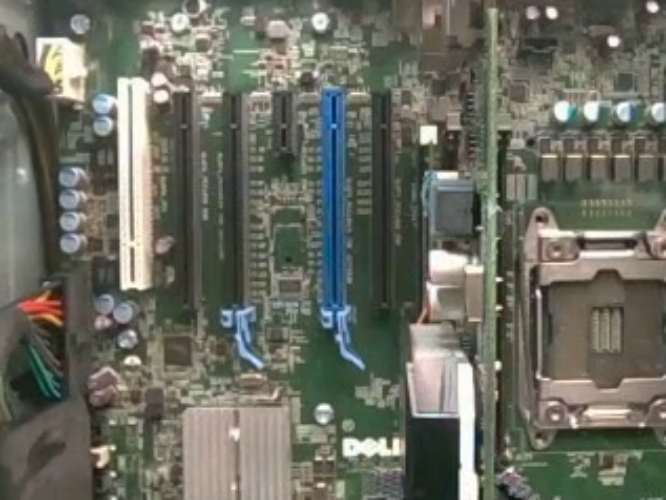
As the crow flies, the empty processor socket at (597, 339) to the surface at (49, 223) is 23.5 cm.
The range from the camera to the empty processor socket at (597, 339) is 34.5 cm.
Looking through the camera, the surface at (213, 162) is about 35.3 cm away.
